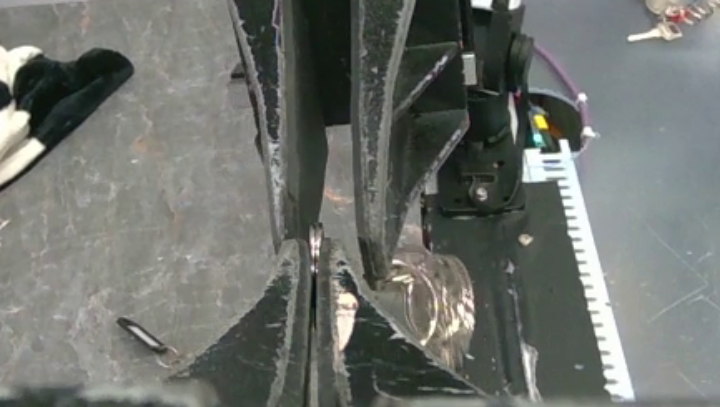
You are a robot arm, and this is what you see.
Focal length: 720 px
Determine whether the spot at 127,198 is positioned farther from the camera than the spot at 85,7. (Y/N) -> N.
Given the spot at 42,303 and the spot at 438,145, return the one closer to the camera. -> The spot at 438,145.
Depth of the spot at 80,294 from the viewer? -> 0.574 m.
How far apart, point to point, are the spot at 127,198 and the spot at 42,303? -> 0.118 m.
